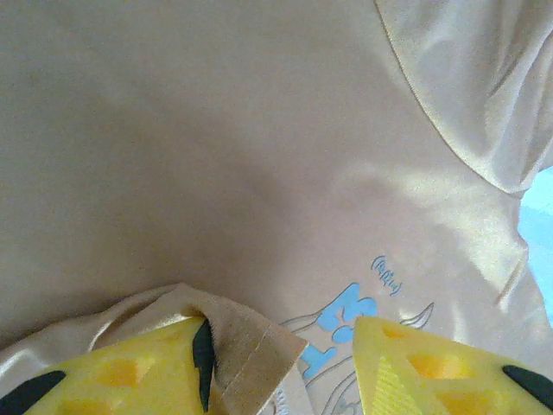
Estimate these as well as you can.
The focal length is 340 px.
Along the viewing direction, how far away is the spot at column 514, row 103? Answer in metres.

0.136 m.

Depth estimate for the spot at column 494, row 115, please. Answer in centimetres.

13.4 cm.

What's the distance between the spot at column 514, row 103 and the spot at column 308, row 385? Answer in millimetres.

148 mm.

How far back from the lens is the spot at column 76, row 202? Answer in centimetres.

8.0 cm.

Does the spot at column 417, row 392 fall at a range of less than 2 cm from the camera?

No.

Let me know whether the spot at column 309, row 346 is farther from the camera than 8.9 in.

No.

